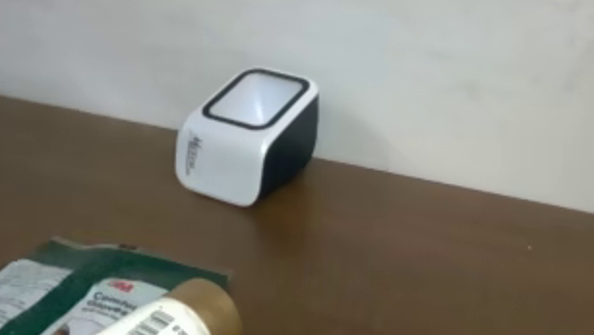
Input: What is the distance between the camera and the scanner located at 246,136?
Output: 549 millimeters.
Input: Distance of the spot at pixel 511,18 from the lens?
Output: 560 millimeters.
Input: Which of the spot at pixel 227,153 and the spot at pixel 128,310 is the camera farther from?
Output: The spot at pixel 227,153.
Input: camera distance: the spot at pixel 248,175 less than the spot at pixel 155,68? Return a boolean.
Output: True
Input: From this vantage point, how far off is the spot at pixel 523,18?
Output: 556 millimeters.
Input: please estimate depth for the spot at pixel 134,109
Output: 743 millimeters.
